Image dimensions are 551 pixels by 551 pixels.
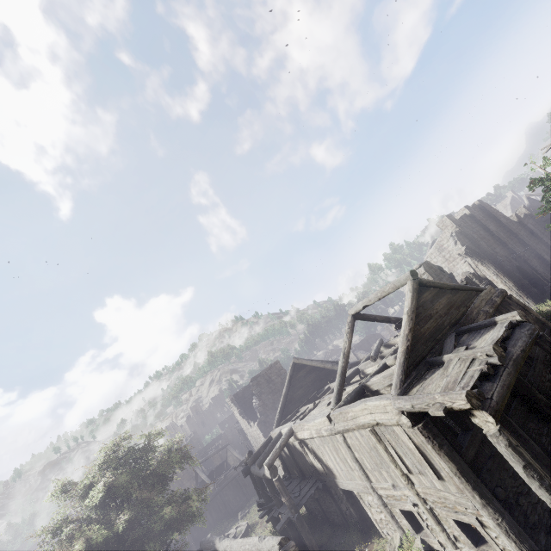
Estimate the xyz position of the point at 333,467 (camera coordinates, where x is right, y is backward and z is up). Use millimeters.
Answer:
(2854, -13531, -9451)

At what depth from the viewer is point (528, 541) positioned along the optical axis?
6.87m

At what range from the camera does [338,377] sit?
13.5 m

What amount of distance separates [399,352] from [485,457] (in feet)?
11.9

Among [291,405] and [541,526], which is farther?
[291,405]

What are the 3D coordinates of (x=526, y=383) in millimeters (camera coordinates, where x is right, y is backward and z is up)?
(8996, -9875, -3873)

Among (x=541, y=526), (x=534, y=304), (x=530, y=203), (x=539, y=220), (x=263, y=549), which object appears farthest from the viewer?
(x=530, y=203)

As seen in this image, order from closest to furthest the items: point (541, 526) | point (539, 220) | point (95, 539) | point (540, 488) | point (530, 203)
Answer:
point (540, 488)
point (541, 526)
point (95, 539)
point (539, 220)
point (530, 203)

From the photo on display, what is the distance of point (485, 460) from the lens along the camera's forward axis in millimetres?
8156

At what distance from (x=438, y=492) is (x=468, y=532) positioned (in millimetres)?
1381

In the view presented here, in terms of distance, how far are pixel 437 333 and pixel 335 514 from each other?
39.9 feet

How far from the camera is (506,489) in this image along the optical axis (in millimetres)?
7820

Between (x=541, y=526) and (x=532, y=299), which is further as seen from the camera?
(x=532, y=299)

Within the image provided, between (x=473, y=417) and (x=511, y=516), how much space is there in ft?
11.1

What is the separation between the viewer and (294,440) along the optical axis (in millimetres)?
15938

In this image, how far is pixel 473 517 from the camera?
7.64m

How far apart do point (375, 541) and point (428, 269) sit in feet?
46.9

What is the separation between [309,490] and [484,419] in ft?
40.2

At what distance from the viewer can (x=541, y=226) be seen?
37000 mm

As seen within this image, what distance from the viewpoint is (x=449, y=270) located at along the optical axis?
98.2ft

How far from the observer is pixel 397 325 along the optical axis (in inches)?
639

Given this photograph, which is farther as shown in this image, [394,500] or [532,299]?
[532,299]

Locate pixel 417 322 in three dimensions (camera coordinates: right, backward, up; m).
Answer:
(5.53, -10.70, -1.82)
